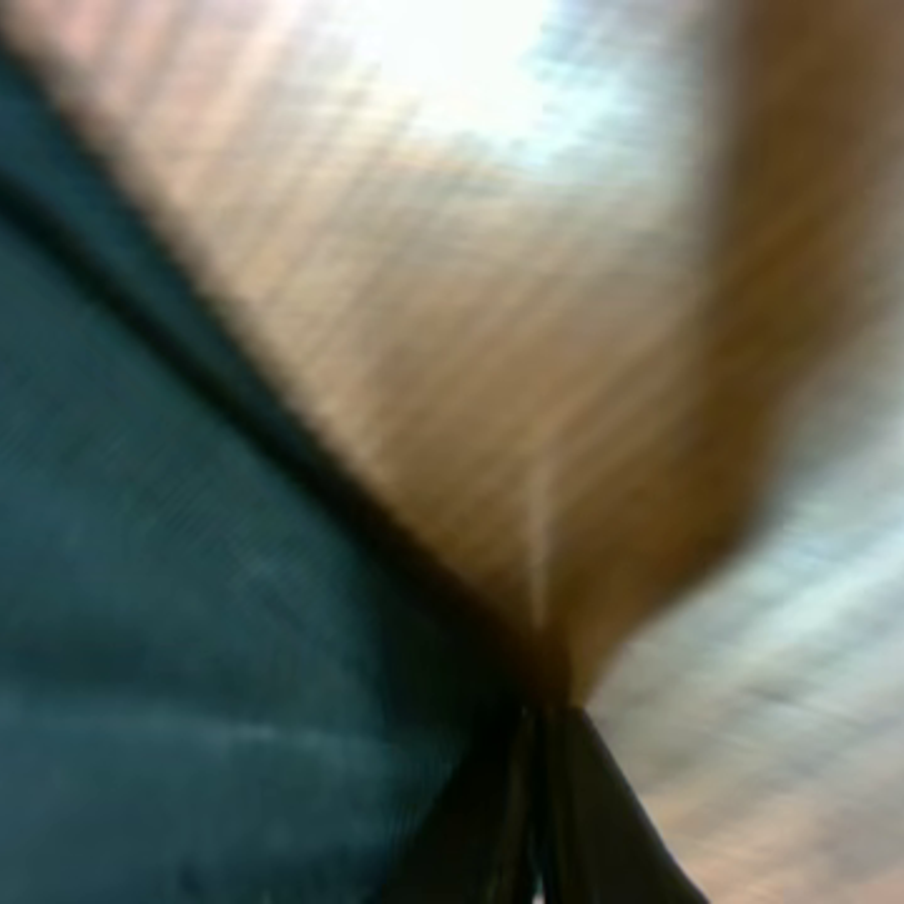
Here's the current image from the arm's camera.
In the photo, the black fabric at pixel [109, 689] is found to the left of the gripper.
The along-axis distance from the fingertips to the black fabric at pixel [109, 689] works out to 12 millimeters.
